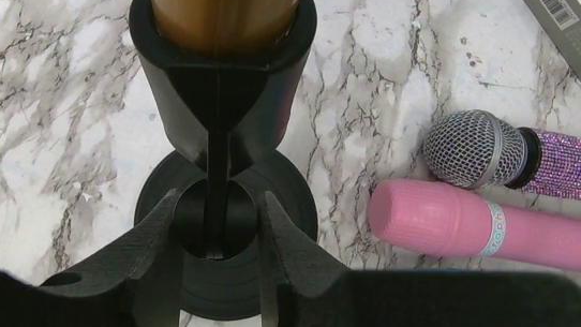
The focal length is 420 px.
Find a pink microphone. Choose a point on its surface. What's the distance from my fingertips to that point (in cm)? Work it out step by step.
Where the fingertips would meet: pixel (222, 201), depth ~ 14.9 cm
Pink microphone: pixel (434, 218), depth ~ 23.6 cm
Ahead = object depth - fingertip depth = 23.6 - 14.9 = 8.7 cm
Right of the fingertips ~ 11.6 cm
Down from the fingertips ~ 2.1 cm
Distance = sqrt(ahead**2 + right**2 + down**2) = sqrt(8.7**2 + 11.6**2 + 2.1**2) = 14.7 cm
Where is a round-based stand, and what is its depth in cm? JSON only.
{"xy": [220, 292], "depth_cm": 24.8}
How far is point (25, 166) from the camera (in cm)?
26.5
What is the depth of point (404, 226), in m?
0.24
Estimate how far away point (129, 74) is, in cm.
28.3
